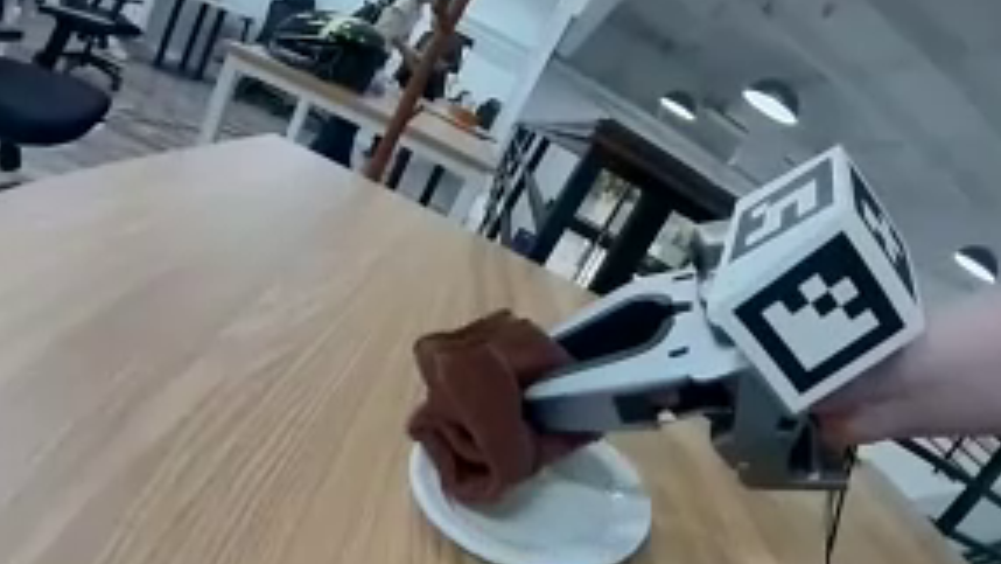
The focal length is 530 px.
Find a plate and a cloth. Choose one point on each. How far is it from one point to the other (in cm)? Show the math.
Plate: pixel (547, 523), depth ~ 28.2 cm
Cloth: pixel (481, 408), depth ~ 25.8 cm
Offset across the image ~ 7.6 cm
Depth offset = 28.2 - 25.8 = 2.4 cm
Distance = sqrt(offset across the image**2 + depth offset**2) = sqrt(7.6**2 + 2.4**2) = 8.0 cm
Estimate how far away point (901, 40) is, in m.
3.74
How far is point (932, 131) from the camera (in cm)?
453.4
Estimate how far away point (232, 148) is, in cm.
57.9
